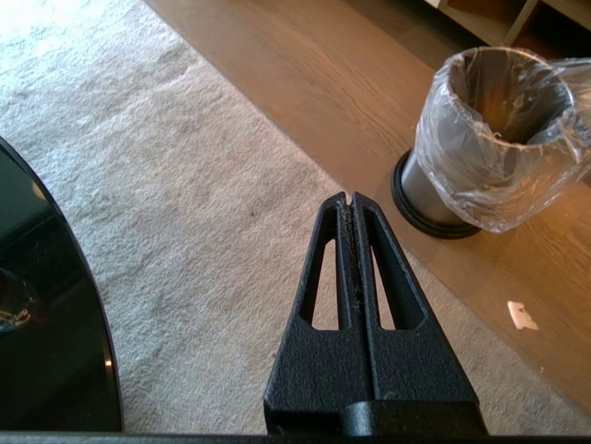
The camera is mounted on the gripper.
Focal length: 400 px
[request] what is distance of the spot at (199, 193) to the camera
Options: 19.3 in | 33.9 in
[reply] 33.9 in
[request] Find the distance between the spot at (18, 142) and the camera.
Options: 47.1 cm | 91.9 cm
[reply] 91.9 cm
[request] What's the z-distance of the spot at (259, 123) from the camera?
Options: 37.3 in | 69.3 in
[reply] 37.3 in
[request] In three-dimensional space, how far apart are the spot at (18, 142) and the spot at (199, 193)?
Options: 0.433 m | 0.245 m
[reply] 0.433 m
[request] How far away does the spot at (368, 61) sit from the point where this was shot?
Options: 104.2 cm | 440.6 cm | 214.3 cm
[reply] 104.2 cm
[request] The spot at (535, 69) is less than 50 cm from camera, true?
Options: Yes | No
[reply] No
